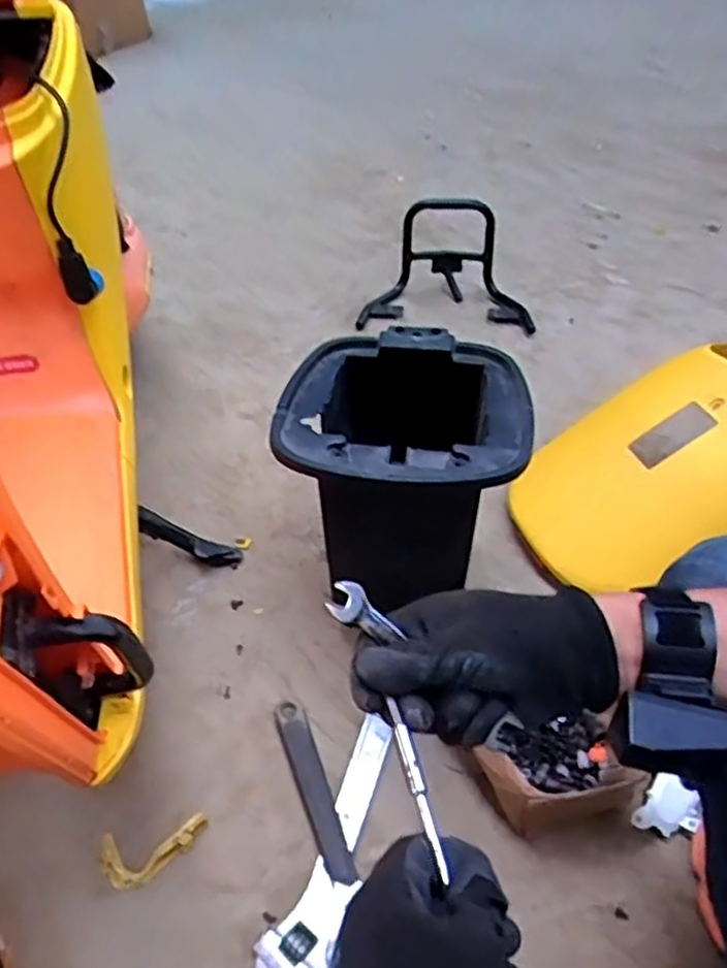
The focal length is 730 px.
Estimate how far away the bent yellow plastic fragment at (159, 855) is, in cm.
73.5
